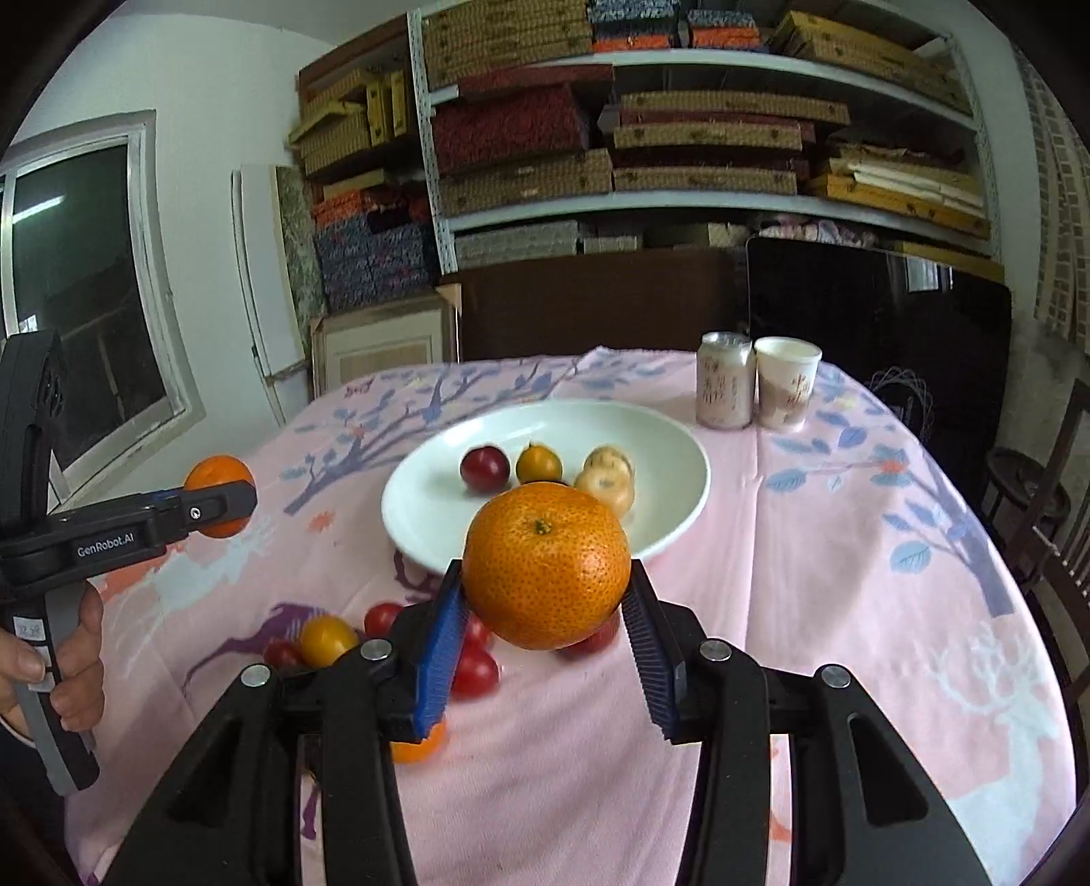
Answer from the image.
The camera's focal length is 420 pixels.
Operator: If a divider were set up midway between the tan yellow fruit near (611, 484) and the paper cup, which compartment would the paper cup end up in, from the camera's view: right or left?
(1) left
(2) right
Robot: 2
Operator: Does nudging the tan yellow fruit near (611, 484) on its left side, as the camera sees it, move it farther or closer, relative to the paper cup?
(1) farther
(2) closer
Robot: 2
